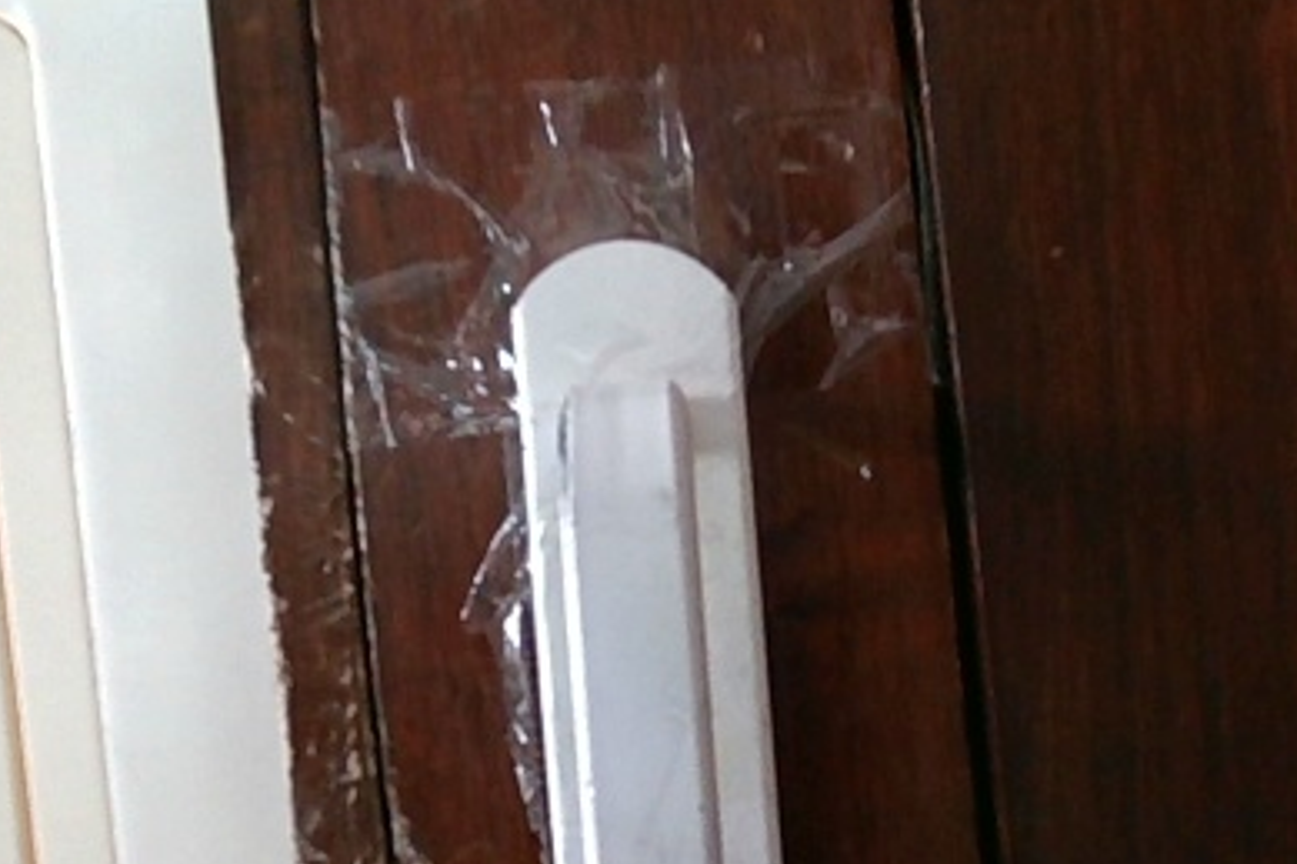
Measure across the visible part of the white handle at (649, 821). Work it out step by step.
Physical size ≈ 2.8 cm
Opposite edges: (556, 829), (779, 811)
Size in pixels = √((779 - 556)² + (829 - 811)²) = 224 px
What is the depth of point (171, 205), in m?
0.184
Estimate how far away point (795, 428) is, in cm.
17.5
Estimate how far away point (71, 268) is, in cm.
18.4
